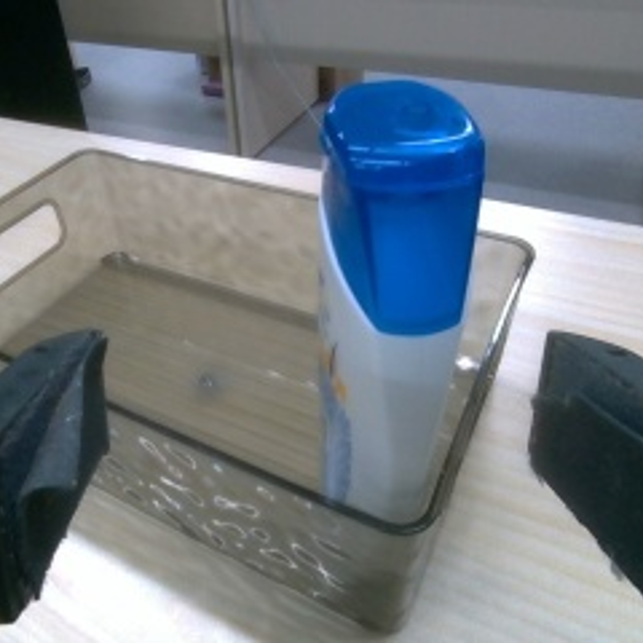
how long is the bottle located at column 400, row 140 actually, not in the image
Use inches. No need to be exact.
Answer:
5 inches
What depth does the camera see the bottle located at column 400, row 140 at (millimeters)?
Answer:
118 millimeters
